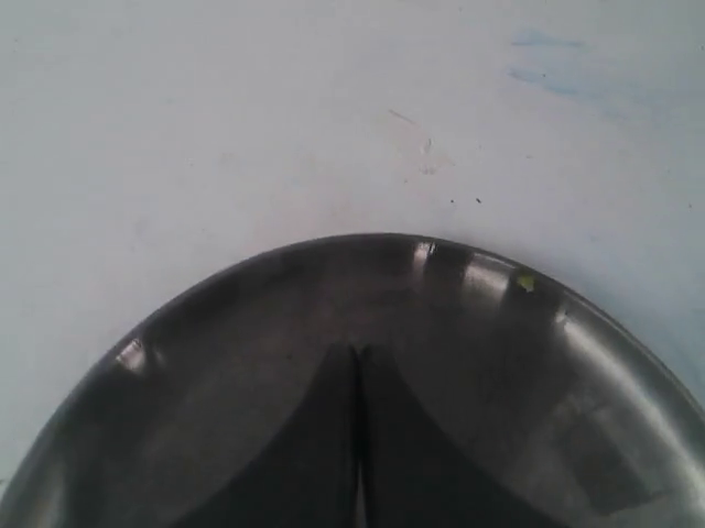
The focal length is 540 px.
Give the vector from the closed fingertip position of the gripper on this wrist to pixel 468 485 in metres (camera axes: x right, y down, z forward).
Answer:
(0.013, -0.002, -0.053)

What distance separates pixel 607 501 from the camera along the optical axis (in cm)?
20.6

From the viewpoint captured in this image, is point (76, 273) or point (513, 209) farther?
point (513, 209)

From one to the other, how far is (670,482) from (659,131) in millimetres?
208

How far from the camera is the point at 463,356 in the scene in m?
0.226

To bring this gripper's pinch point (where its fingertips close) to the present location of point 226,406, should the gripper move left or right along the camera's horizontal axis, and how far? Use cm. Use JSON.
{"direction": "left", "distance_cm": 4.6}

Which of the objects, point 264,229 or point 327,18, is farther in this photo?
point 327,18

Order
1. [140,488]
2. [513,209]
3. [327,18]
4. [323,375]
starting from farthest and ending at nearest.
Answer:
[327,18], [513,209], [140,488], [323,375]

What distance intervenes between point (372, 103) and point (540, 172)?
3.88 inches

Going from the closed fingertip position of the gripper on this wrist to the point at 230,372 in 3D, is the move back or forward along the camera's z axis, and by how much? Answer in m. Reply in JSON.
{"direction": "forward", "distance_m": 0.083}

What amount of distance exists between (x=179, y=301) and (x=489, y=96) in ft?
0.705

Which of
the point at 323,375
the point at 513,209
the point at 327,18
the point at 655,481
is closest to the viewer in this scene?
the point at 323,375

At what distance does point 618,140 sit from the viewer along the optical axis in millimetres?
320

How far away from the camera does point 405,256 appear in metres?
0.242

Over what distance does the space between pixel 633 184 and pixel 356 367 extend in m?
0.258

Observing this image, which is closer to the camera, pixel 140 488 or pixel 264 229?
pixel 140 488

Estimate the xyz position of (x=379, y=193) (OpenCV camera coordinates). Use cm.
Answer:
(1.4, -2.3, 26.5)

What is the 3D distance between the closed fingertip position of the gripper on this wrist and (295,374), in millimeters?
93

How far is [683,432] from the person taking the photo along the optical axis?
22.4 cm

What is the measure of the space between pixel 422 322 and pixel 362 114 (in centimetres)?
12.6

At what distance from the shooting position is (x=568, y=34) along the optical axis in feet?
1.213

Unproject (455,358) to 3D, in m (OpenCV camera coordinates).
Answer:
(0.043, 0.049, 0.225)

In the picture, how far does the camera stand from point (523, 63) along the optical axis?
1.129 ft

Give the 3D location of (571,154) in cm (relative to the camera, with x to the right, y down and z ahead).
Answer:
(12.4, -4.8, 30.6)

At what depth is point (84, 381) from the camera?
19.1cm

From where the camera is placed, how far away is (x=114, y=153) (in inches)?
10.16

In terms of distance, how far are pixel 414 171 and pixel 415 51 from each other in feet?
0.328
